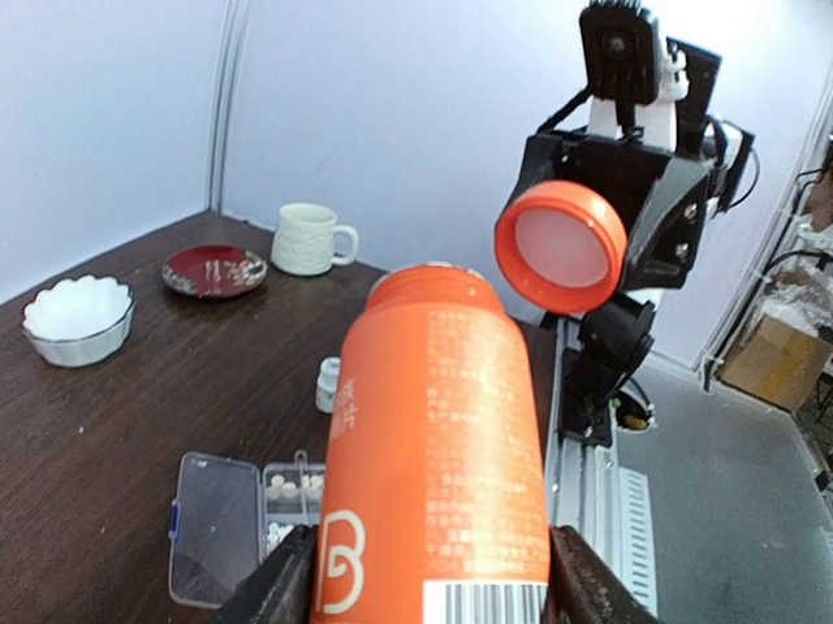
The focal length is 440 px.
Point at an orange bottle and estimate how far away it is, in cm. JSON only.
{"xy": [432, 536], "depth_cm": 6.9}
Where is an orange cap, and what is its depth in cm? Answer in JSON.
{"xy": [560, 237], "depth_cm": 15.1}
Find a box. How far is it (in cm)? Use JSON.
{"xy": [227, 507], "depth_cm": 30.5}
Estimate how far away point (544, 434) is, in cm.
47.6
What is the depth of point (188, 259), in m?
0.580
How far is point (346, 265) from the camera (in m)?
0.712
